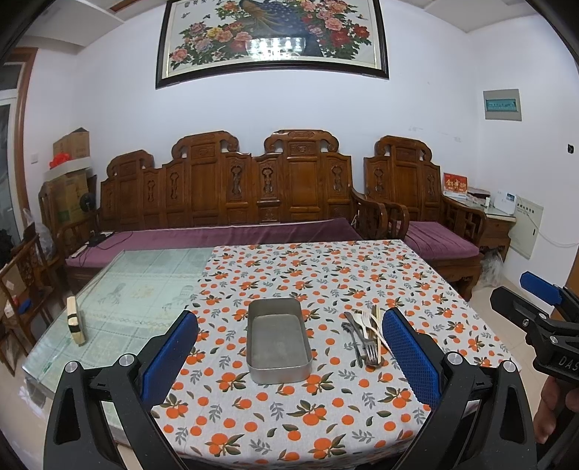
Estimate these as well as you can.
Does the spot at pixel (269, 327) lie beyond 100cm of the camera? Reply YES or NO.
NO

